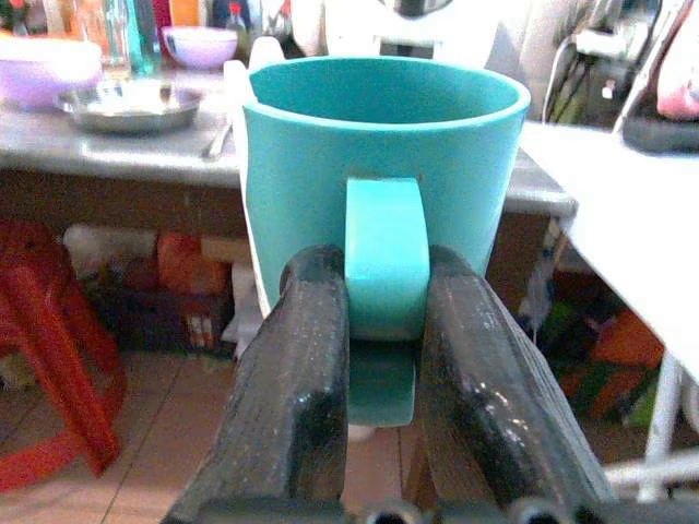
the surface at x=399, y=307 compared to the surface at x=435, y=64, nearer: the surface at x=399, y=307
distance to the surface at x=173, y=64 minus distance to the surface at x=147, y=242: -32.4 cm
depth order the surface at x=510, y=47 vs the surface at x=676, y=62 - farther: the surface at x=510, y=47
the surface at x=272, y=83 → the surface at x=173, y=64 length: 87.7 cm
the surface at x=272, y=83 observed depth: 13.2 cm
